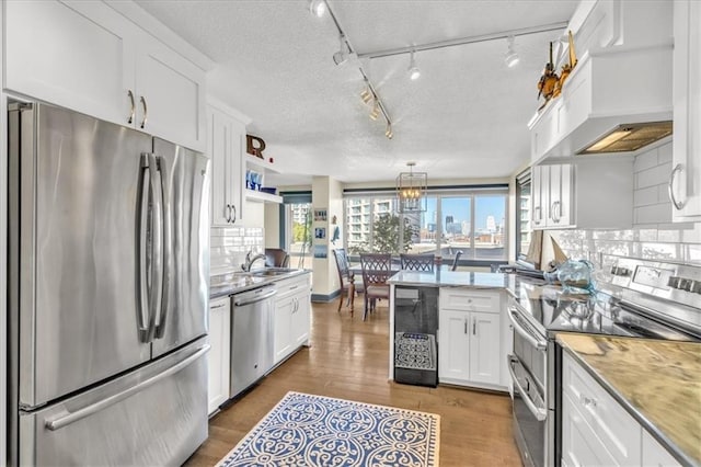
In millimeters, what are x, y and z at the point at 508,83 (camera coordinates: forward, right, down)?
(2420, 1129, -1067)

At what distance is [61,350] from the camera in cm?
129

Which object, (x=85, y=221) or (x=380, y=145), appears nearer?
(x=85, y=221)

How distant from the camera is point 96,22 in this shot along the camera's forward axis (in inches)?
59.4

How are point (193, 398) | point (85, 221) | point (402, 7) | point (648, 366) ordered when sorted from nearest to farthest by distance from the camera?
1. point (648, 366)
2. point (85, 221)
3. point (402, 7)
4. point (193, 398)

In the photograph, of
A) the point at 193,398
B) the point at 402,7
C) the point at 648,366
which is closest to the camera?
the point at 648,366

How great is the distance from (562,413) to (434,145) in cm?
326

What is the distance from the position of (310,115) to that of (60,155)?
213 cm

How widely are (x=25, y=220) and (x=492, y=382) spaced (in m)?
3.11

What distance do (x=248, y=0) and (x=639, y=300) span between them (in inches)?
98.0

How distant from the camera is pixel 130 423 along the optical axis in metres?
1.56

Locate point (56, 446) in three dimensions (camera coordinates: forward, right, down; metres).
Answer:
(1.27, -1.10, 0.80)

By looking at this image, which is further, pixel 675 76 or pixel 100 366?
pixel 100 366

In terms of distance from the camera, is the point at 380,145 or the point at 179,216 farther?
the point at 380,145

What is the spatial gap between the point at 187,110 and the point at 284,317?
211 centimetres

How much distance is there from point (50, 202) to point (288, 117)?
7.29 feet

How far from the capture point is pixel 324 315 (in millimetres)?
5484

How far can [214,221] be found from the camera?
2754 millimetres

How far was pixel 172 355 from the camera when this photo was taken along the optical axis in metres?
1.81

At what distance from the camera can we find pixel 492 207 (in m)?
6.55

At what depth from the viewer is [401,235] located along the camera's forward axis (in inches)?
276

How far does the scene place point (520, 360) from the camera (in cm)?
198

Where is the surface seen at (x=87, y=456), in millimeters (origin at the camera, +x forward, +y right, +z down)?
(1372, -1066, 902)
